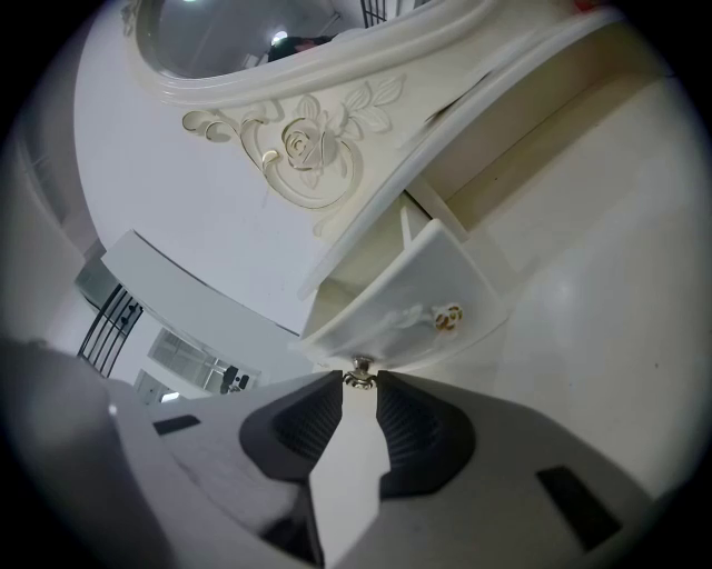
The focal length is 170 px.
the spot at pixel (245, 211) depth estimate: 33.5 cm.
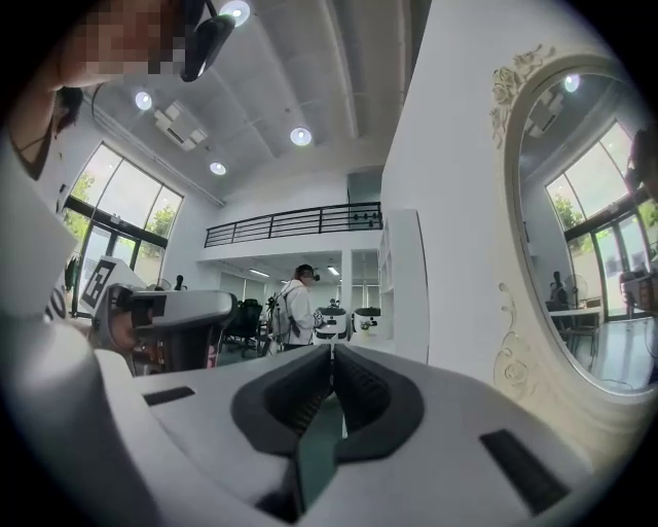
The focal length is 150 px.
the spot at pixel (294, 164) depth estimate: 420.7 cm.
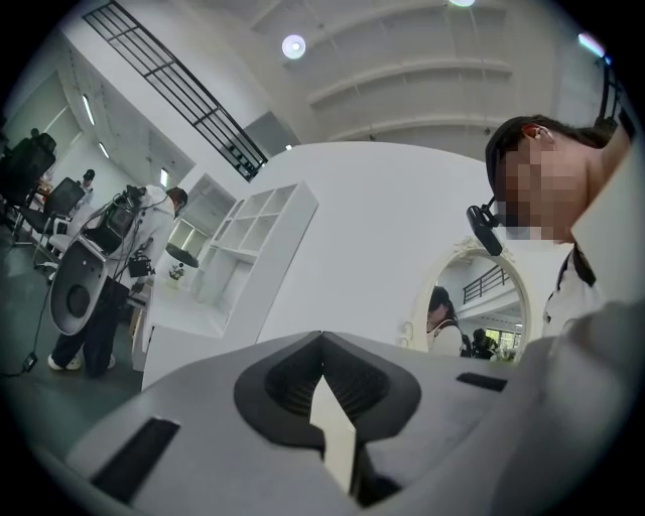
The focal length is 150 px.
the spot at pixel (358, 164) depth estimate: 128.7 cm.
